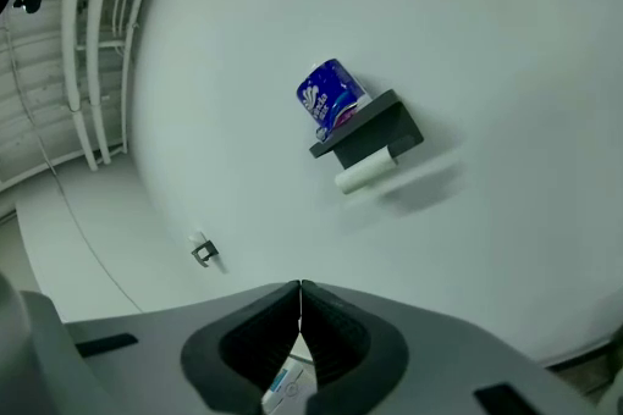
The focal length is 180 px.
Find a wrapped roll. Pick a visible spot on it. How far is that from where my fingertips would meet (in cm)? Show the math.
Where the fingertips would meet: at (291, 275), depth: about 10.7 cm
Wrapped roll: at (330, 98), depth: about 26.8 cm
Forward = object depth - fingertip depth = 26.8 - 10.7 = 16.1 cm
Right of the fingertips: about 4.9 cm
Down from the fingertips: about -19.3 cm
Straight-line distance = sqrt(forward^2 + right^2 + down^2) = sqrt(16.1^2 + 4.9^2 + (-19.3)^2) = 25.6 cm
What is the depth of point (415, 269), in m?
0.387
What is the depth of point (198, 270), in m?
1.595
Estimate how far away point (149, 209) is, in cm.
174.4
